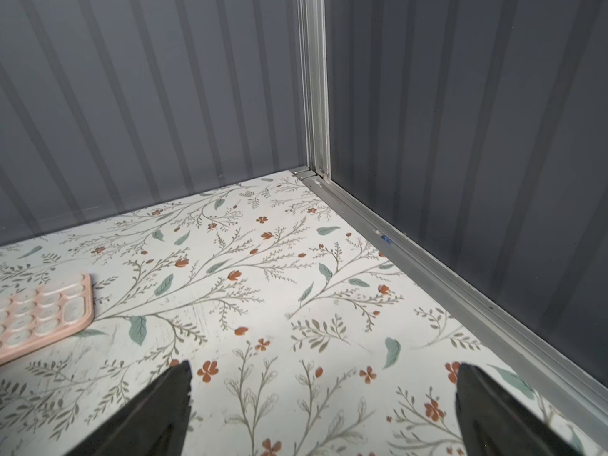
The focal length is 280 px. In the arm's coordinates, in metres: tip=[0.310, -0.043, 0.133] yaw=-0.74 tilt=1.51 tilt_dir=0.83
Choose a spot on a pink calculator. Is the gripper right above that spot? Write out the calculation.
Pink calculator: pixel (9, 327)
Going straight down, the gripper lands: below the image
Error right in the image ≈ -0.295 m
Error up in the image ≈ 0.115 m
Image right, in the arm's axes = (cos(yaw), sin(yaw)) = (cos(-0.74), sin(-0.74)) = (0.738, -0.674)
Image up, in the arm's axes = (-sin(yaw), cos(yaw)) = (0.674, 0.738)
Move = error right × image right + error up × image up = -0.295 × (0.738, -0.674) + 0.115 × (0.674, 0.738) = (-0.140, 0.284) m
New position = tip + move = (0.310, -0.043) + (-0.140, 0.284) = (0.170, 0.241) m
Length of the move = √((-0.140)² + 0.284²) = 0.317 m
Lined up (within 0.02 m)? 0.317 ≥ 0.02, so no
